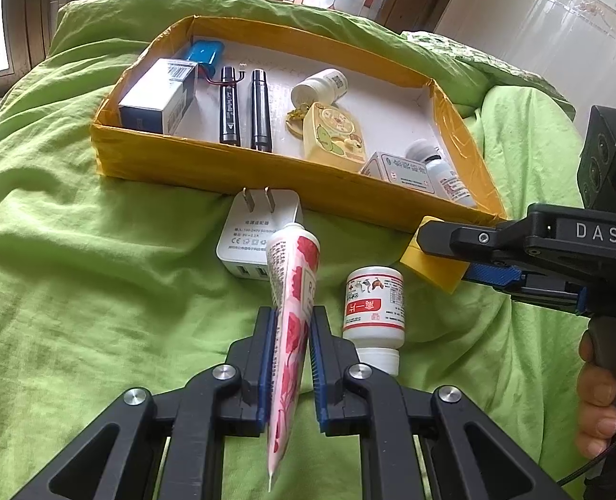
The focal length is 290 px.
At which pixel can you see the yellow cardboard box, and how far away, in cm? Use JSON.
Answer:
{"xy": [210, 165], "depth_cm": 15.2}

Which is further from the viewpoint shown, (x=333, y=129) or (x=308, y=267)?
(x=333, y=129)

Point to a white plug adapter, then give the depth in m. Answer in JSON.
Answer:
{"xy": [257, 232], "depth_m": 0.152}

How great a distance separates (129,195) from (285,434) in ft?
0.504

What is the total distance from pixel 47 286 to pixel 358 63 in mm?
367

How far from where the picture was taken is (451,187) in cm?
20.9

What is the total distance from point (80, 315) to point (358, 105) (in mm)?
299

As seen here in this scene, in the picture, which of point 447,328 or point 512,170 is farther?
point 512,170

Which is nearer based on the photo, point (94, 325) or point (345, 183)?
point (94, 325)

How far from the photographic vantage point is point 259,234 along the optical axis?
0.497ft

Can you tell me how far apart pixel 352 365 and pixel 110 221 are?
14.6cm

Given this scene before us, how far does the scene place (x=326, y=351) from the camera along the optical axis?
8.7cm

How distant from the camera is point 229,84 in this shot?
0.210 meters

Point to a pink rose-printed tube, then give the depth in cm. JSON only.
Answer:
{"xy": [292, 304], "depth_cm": 9.9}

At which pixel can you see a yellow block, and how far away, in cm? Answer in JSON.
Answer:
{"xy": [431, 265], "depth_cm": 15.3}

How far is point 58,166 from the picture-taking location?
13.2 cm

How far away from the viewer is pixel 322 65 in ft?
0.968

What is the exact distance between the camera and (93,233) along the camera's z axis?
0.423 feet

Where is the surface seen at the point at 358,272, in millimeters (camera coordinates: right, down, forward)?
(28, 12, 164)

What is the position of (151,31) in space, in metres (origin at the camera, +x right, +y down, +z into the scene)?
(-0.172, -0.245, 0.226)

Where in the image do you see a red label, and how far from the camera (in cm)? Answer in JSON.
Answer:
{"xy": [374, 308], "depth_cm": 14.9}

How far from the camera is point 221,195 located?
0.177m
